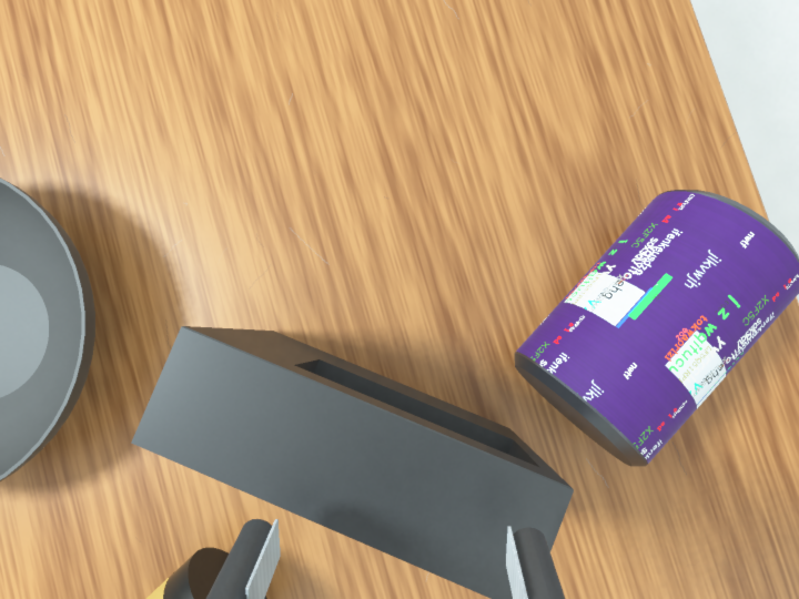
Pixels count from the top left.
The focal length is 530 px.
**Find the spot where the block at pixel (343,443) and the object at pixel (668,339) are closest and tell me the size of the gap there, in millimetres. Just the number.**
24

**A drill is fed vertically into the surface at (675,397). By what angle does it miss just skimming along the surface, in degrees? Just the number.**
64

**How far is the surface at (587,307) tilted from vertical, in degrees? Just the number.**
34

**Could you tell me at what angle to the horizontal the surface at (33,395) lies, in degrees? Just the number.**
23

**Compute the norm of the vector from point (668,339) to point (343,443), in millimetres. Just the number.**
134

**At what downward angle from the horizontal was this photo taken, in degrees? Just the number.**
86

